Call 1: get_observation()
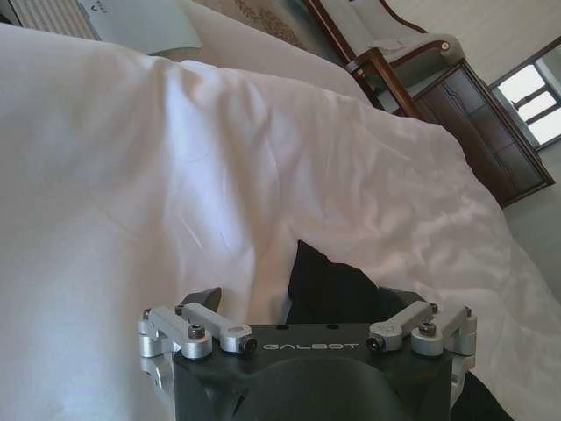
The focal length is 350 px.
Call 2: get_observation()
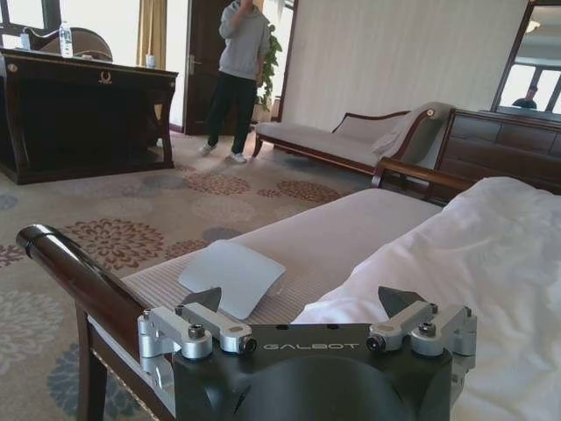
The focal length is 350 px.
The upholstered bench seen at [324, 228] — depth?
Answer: I'd say 1.150 m.
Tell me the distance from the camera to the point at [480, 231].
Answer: It's about 0.766 m away.
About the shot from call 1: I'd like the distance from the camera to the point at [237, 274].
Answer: That's 0.231 m.
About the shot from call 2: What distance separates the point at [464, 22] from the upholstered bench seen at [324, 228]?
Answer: Somewhere around 3.001 m.
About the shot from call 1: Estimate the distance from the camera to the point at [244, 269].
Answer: The camera is 0.235 m from the point at [244, 269].
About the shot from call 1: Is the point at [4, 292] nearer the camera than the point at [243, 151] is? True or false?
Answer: True.
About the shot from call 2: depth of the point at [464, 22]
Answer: About 3.069 m.
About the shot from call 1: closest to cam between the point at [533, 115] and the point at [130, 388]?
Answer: Going with the point at [130, 388].
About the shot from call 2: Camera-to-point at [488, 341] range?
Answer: 0.434 m.
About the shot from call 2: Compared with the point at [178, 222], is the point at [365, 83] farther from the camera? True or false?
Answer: True.
